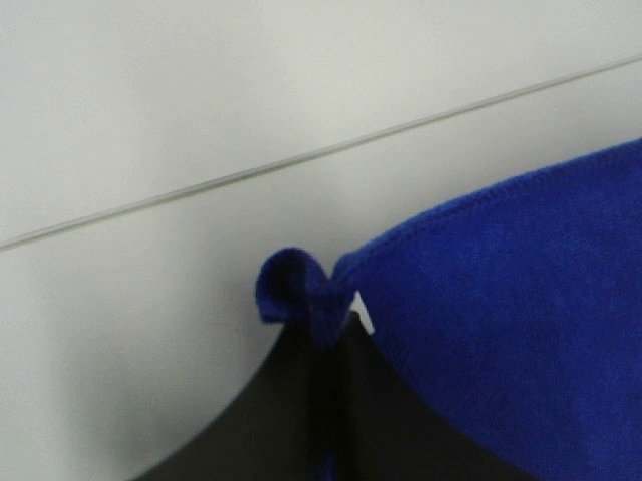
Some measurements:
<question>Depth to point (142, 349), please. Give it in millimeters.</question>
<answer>196</answer>
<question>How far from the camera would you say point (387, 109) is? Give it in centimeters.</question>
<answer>25.2</answer>
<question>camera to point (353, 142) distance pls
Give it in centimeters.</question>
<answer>24.3</answer>
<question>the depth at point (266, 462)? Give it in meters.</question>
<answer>0.062</answer>
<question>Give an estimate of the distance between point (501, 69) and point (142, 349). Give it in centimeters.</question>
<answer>22.6</answer>
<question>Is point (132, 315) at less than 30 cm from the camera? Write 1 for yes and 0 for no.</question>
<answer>1</answer>
